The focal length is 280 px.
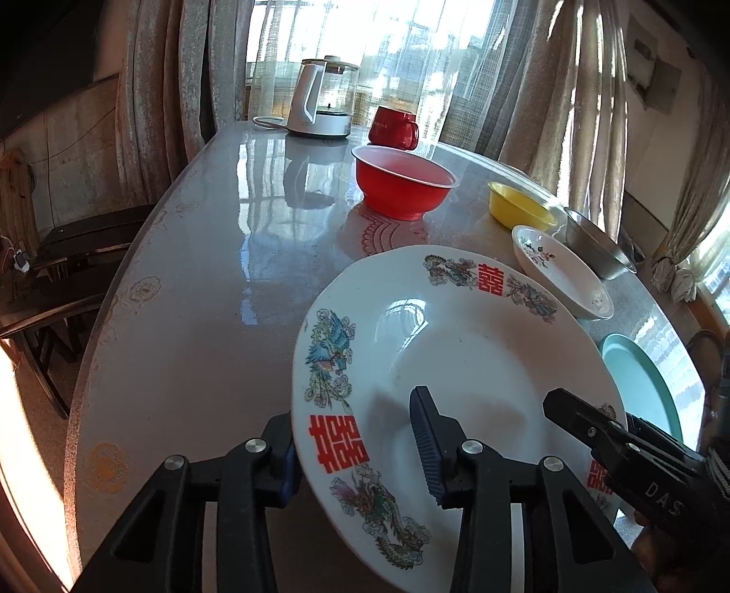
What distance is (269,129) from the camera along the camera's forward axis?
469 millimetres

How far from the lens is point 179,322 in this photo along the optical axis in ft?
0.460

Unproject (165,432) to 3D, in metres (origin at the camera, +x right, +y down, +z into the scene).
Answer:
(-0.092, 0.054, 0.099)

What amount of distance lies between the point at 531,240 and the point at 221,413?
35.9 cm

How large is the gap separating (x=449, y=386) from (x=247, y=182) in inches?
11.58

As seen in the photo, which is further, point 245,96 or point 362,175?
point 245,96

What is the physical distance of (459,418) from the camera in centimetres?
12.8

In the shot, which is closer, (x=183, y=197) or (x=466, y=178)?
(x=183, y=197)

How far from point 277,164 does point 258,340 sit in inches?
11.29

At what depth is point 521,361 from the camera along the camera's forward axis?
16.0 cm

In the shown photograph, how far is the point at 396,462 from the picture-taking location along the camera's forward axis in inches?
4.11

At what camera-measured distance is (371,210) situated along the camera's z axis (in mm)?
270

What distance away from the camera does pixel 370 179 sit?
0.236m

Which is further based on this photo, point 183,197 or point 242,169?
point 242,169

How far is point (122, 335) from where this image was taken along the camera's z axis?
0.123 m

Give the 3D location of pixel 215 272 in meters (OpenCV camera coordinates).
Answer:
(-0.101, -0.031, 0.172)

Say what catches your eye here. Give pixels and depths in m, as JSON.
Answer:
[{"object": "large white plate", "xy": [456, 356], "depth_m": 0.153}]

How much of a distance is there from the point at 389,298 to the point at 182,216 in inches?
8.37
